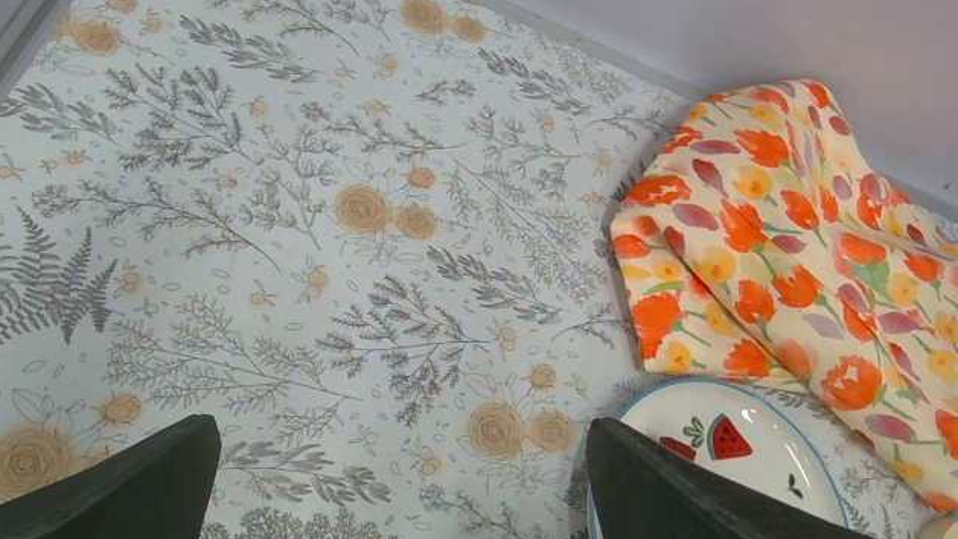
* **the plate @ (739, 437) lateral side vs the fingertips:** Right
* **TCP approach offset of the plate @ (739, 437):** 7 inches
